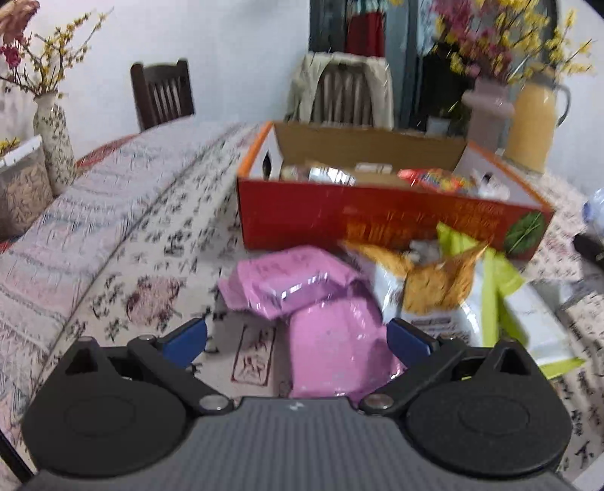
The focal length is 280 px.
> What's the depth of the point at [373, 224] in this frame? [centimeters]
It's roughly 22.4 cm from the lens.
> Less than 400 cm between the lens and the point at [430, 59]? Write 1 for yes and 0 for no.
1
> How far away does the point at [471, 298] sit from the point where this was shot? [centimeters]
Roughly 13.5 cm from the viewpoint.
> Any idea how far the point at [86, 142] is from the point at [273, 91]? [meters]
Approximately 1.466 m.
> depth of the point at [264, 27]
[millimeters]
Close to 1423 mm.
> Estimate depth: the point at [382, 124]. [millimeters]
That's 1302 mm.
